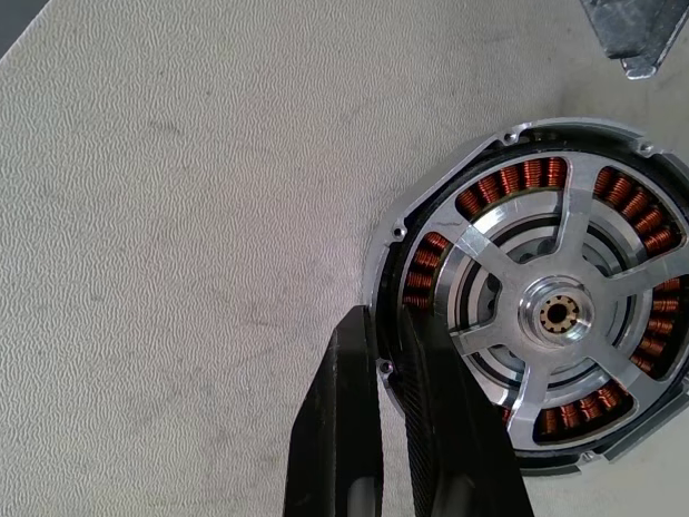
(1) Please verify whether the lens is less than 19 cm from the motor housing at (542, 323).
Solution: yes
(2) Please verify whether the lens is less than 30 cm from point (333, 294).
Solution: yes
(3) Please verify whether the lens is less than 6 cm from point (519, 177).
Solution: no
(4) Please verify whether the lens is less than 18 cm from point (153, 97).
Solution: yes
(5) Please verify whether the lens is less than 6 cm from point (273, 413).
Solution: no
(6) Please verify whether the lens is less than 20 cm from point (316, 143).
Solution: yes
